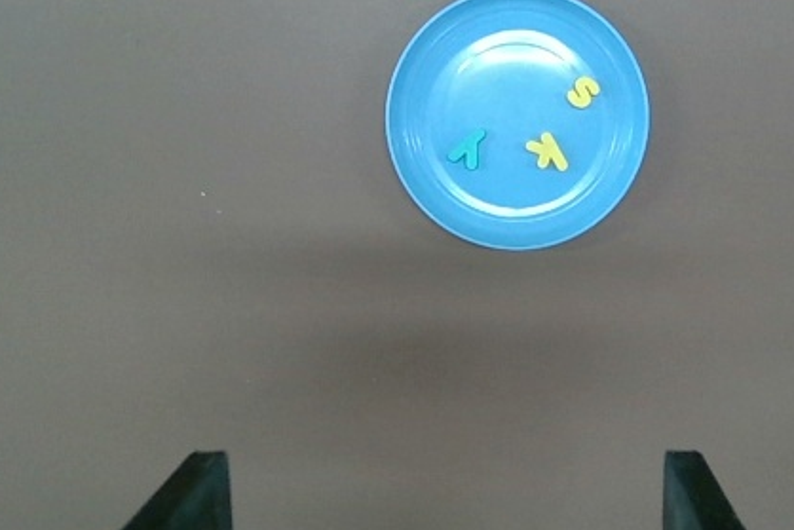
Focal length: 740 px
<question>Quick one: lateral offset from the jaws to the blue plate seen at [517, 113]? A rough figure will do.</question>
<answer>Right: 3 centimetres</answer>
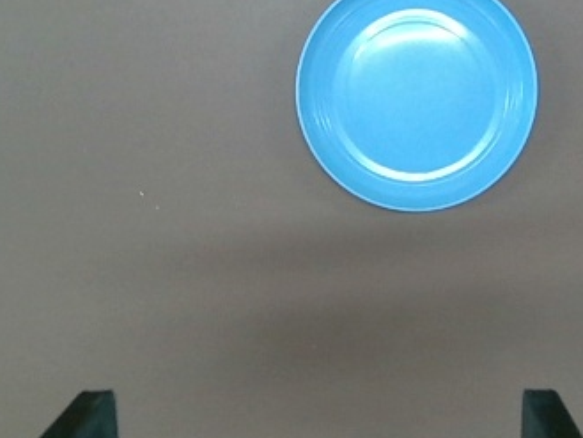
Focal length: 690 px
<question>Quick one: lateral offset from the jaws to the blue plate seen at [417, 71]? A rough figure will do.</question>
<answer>Right: 5 centimetres</answer>
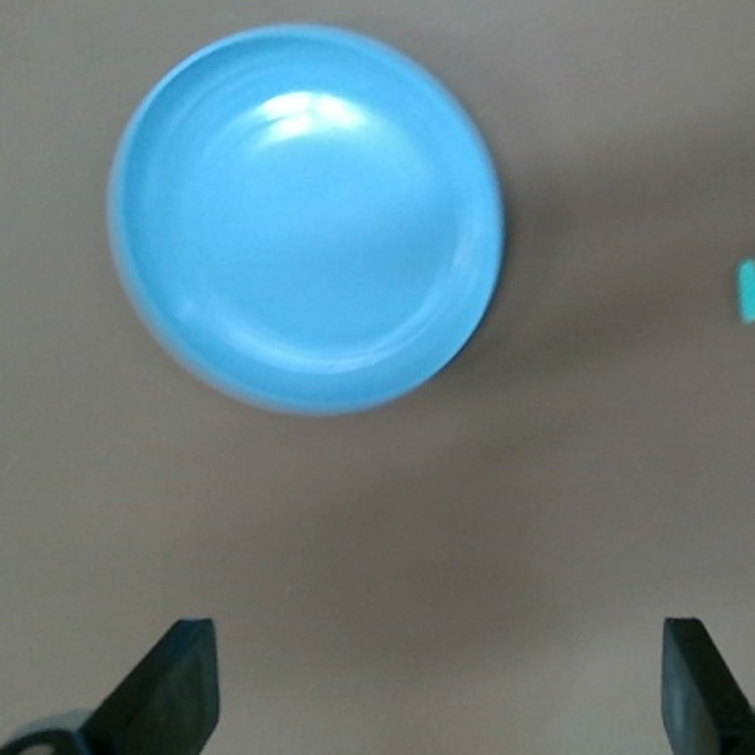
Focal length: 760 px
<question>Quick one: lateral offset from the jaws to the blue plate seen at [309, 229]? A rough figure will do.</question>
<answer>Left: 9 centimetres</answer>
